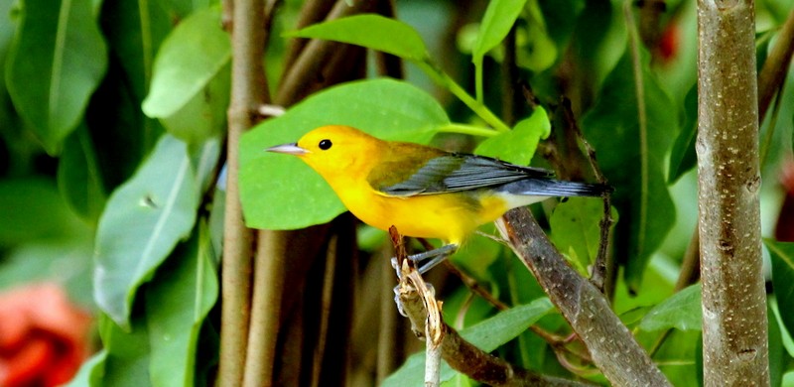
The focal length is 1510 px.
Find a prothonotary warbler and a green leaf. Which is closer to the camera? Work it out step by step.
Prothonotary warbler: pixel (425, 185), depth: about 62.2 cm
Green leaf: pixel (635, 161), depth: about 69.5 cm
Compare the depths: 62.2 < 69.5
Closer to the camera: prothonotary warbler
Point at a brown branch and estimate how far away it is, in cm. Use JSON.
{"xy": [605, 223], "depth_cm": 55.4}
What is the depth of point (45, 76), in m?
0.741
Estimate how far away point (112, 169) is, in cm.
77.9
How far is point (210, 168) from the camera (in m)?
0.728
